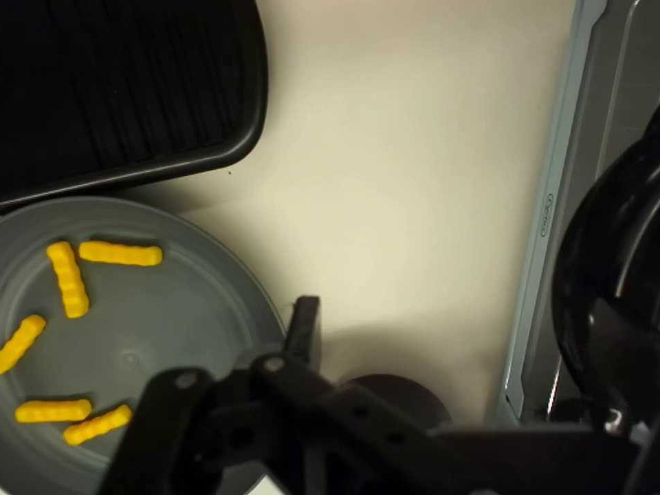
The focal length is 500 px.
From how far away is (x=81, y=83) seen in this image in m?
0.34

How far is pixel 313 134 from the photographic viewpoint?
34.3 centimetres

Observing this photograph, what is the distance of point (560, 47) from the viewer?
0.32m

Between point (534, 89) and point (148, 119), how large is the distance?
10.11 inches

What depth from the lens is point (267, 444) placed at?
0.12 m

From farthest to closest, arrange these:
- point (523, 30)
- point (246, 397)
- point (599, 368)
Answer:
1. point (523, 30)
2. point (599, 368)
3. point (246, 397)

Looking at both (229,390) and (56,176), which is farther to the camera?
(56,176)

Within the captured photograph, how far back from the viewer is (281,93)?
33.8cm

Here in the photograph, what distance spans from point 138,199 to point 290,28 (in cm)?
15.7

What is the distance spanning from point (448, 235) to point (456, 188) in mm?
33

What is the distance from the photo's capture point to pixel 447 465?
7.6 cm

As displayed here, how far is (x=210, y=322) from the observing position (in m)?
0.38

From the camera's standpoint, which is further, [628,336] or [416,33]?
[416,33]

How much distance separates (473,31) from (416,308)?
0.19m

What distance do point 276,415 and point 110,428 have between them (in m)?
0.34

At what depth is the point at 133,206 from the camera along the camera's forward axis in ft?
1.07

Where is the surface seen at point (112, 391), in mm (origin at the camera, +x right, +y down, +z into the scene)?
(-165, 109, 392)

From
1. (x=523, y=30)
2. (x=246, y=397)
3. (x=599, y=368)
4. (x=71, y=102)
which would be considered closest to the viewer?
(x=246, y=397)

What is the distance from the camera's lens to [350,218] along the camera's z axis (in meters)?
0.35

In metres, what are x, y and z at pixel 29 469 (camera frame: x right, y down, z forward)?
(-0.227, 0.169, 0.396)

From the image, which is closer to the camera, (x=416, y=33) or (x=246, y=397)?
(x=246, y=397)

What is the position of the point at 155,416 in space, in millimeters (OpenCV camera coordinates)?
(-33, 33, 99)

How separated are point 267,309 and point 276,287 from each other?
0.116 ft
